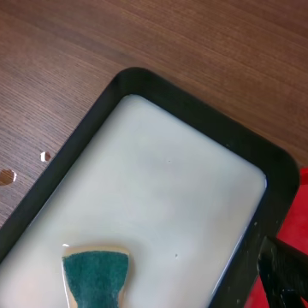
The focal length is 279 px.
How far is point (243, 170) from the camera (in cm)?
27.4
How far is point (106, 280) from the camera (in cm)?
23.7
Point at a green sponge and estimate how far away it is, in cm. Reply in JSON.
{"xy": [96, 275], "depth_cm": 23.8}
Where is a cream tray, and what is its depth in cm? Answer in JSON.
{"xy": [189, 99], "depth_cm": 25.6}
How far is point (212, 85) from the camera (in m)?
0.30
